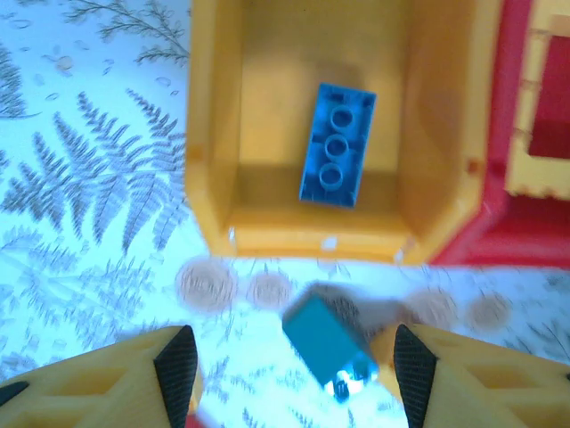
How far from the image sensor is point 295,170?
0.702 feet

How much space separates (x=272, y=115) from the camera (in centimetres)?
21.0

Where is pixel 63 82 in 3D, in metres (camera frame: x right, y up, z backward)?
(-0.135, 0.080, -0.207)

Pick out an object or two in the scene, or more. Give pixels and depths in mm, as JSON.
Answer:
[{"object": "red container", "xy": [499, 232], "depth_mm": 182}, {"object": "yellow container", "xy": [302, 222], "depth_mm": 182}, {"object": "blurred teal lego", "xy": [329, 343], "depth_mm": 203}]

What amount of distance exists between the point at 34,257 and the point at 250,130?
162 mm

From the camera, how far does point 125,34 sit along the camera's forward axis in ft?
0.669

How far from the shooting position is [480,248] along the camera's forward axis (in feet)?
0.589

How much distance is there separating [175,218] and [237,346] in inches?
3.73

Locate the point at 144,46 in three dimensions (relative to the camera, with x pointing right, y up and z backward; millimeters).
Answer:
(-85, 100, -205)

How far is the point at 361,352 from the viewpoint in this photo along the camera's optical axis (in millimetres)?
194

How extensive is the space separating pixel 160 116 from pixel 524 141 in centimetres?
20.5

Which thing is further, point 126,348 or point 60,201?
point 60,201

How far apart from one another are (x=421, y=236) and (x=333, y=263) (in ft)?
0.224

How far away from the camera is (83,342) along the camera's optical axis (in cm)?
23.0

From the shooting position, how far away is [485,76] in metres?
0.135

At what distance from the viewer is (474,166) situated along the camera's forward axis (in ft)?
0.458

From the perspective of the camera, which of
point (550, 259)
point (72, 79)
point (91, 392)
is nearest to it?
point (91, 392)

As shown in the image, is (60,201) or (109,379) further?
(60,201)
